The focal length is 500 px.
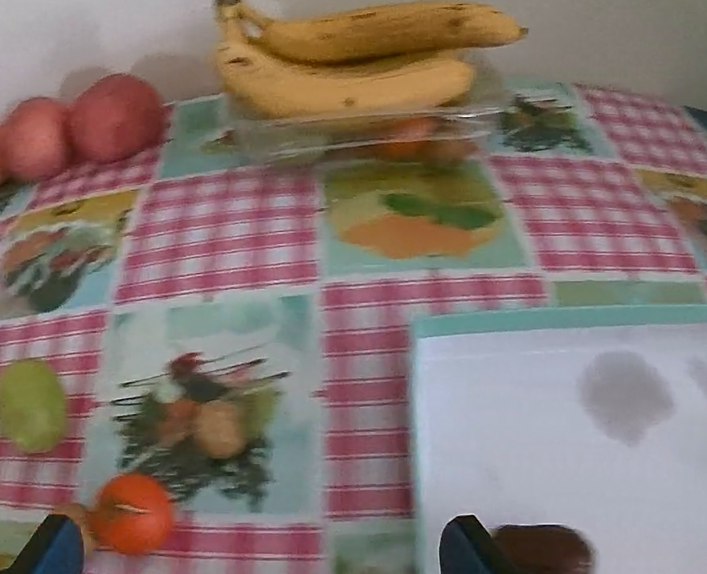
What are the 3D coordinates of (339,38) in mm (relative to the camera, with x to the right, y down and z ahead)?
(-2, -166, 299)

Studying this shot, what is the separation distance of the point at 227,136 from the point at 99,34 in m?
0.173

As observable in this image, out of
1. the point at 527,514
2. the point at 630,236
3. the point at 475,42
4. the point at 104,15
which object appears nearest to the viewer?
the point at 527,514

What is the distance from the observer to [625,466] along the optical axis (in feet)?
0.641

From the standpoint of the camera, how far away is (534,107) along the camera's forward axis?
38.9cm

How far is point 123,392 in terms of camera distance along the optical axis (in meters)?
0.231

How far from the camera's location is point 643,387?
8.64 inches

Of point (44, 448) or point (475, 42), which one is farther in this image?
point (475, 42)

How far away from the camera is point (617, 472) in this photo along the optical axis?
7.62 inches

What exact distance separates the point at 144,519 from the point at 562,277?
24.2 centimetres

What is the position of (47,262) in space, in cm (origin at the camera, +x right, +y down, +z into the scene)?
(-20.7, -2.5, 29.4)

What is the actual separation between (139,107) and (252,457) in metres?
0.292

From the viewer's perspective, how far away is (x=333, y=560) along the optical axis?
0.586 ft

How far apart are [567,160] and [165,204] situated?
294mm

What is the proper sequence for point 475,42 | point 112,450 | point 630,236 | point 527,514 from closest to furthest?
1. point 527,514
2. point 112,450
3. point 630,236
4. point 475,42

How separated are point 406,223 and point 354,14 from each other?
147 mm

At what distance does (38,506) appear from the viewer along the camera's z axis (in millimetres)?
190

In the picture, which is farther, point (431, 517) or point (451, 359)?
point (451, 359)

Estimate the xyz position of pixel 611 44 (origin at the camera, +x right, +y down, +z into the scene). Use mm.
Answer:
(258, -244, 391)

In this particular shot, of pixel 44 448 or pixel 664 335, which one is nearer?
pixel 44 448

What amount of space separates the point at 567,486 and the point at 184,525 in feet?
0.566

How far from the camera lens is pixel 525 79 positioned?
1.367 ft

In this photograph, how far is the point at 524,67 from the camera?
1.363 ft
